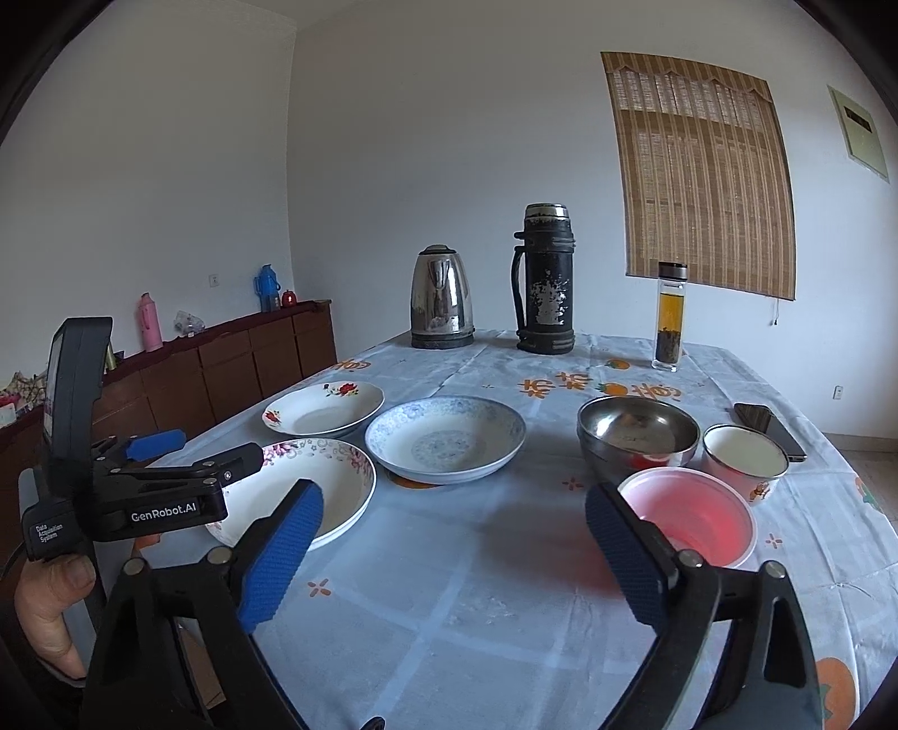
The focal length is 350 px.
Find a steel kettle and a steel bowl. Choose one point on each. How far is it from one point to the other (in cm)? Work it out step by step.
Steel kettle: at (441, 295), depth ≈ 80.0 cm
Steel bowl: at (628, 434), depth ≈ 32.7 cm
Offset across the image ≈ 34.1 cm
Depth offset = 80.0 - 32.7 = 47.3 cm
Distance = sqrt(offset across the image^2 + depth offset^2) = sqrt(34.1^2 + 47.3^2) = 58.3 cm
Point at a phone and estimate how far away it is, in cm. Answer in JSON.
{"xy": [746, 411], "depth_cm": 39.1}
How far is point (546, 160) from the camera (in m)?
1.632
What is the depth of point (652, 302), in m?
1.702
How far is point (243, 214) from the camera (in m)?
2.122
